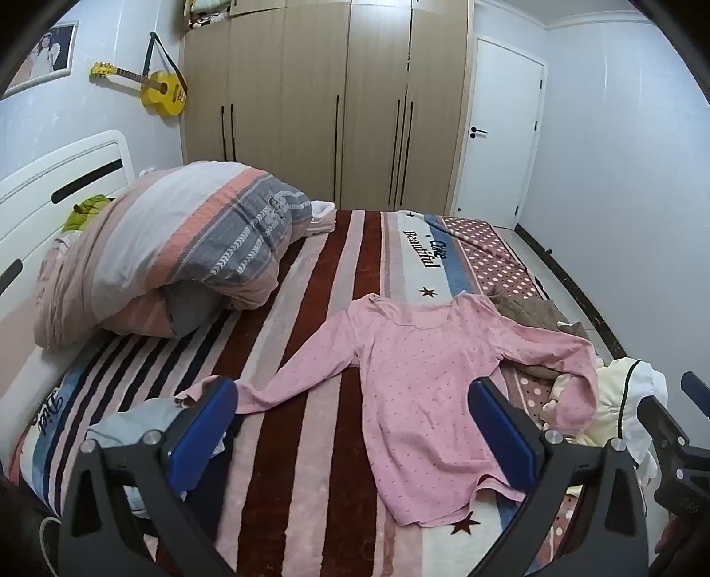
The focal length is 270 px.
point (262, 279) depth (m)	0.58
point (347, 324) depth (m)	0.65
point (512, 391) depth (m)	0.49
